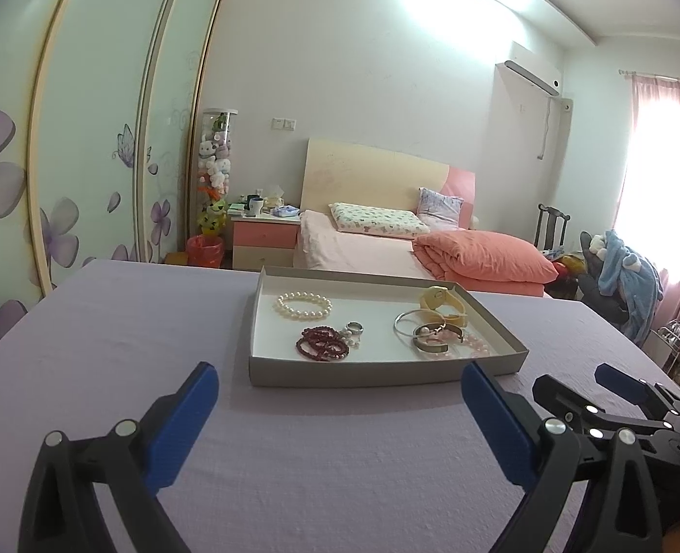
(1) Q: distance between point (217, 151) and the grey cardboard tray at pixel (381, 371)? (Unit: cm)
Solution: 200.4
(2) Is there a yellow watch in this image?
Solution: Yes
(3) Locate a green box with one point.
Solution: Not in this picture
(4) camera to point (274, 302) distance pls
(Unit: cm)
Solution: 40.1
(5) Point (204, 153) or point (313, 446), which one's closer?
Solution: point (313, 446)
